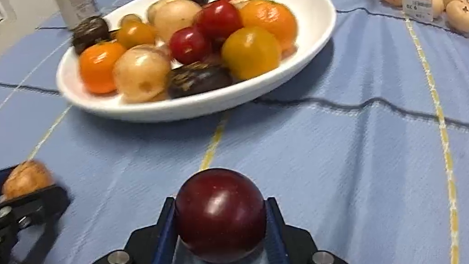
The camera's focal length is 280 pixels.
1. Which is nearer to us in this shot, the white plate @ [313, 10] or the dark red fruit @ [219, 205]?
the dark red fruit
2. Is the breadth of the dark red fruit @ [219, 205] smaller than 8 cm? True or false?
true
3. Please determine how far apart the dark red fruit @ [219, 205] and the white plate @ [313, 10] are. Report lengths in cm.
20.7 cm
